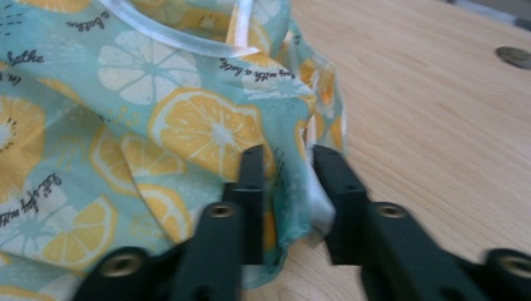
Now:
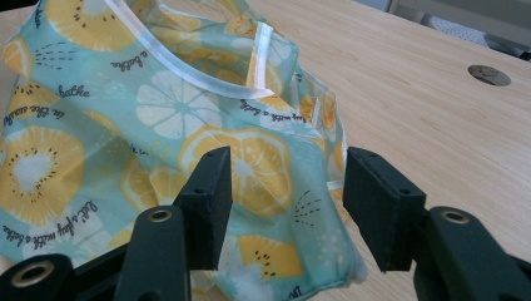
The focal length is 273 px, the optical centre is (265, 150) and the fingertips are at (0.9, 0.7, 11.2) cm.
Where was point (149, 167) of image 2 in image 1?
[119, 135]
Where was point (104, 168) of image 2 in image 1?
[68, 137]
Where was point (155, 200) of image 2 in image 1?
[128, 171]
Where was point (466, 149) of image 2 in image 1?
[487, 139]
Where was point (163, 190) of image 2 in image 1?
[135, 160]
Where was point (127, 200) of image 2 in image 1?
[95, 171]
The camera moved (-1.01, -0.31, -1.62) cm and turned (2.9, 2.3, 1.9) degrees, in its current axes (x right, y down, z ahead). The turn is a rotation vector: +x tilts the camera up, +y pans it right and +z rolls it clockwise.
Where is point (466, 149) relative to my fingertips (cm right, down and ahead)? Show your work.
In image 1: (487, 139)
Lens distortion: small
With the camera's turn undone = (487, 139) rotated by (-2.9, -2.3, -1.9) degrees = (469, 146)
Parallax in x = 469 − 466 = 3 px, too small to triangulate
Depth ≈ 25.2 cm
Right of the camera ≈ 18.8 cm
Down from the camera ≈ 0.0 cm
From the fingertips = (right, down, depth) − fingertips = (18.8, 0.0, 25.2) − (0.9, 0.7, 11.2) = (17.9, -0.7, 14.0) cm
If I closed now, would that point be between the fingertips? no
